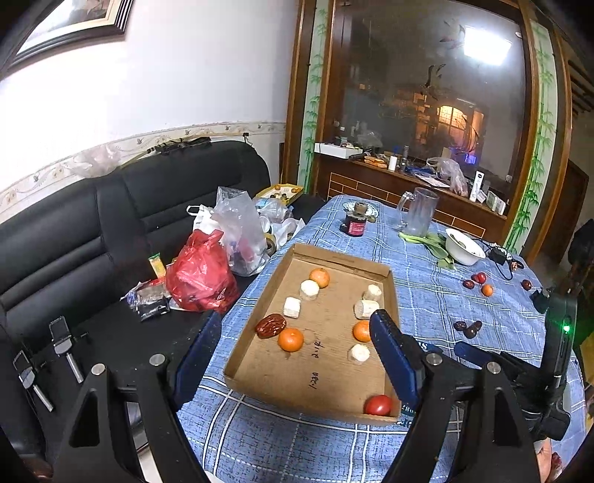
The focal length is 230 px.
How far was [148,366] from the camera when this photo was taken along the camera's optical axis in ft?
0.219

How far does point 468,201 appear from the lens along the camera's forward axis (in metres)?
0.900

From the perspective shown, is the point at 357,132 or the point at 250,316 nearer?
the point at 250,316

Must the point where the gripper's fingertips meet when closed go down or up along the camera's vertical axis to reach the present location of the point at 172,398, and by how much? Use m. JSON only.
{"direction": "down", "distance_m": 0.017}

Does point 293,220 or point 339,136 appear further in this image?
point 339,136

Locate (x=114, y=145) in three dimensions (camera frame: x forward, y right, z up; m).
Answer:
(0.743, -0.865, 0.502)

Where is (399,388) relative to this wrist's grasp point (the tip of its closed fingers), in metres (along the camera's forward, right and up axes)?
(-0.060, 0.041, -0.019)

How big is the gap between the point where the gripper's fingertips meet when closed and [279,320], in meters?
0.185

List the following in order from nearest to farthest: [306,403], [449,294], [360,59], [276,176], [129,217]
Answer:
[306,403] → [449,294] → [129,217] → [360,59] → [276,176]

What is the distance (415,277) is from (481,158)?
1.045 m

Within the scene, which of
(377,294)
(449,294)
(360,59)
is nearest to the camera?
(377,294)

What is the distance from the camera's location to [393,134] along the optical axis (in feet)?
3.848

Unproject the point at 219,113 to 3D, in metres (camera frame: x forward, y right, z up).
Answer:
(1.186, -0.477, 0.854)

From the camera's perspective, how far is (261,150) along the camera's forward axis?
62.64 inches

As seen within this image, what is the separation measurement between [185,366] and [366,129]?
1543 mm

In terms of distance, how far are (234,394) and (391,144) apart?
144.4 cm

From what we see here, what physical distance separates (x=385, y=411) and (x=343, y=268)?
0.955 feet

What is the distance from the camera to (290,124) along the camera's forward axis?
4.569ft

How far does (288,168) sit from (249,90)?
653 millimetres

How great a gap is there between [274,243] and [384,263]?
628 mm

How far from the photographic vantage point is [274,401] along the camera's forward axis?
21.1cm

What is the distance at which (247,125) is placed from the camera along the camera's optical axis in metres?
1.395

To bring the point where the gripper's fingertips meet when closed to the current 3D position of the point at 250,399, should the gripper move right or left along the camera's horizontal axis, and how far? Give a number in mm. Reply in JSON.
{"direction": "left", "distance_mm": 53}

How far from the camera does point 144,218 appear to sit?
819 millimetres

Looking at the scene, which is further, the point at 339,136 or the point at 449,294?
the point at 339,136

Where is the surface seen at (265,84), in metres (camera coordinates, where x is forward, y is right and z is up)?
(1.350, -0.227, 1.221)

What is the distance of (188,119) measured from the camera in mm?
1038
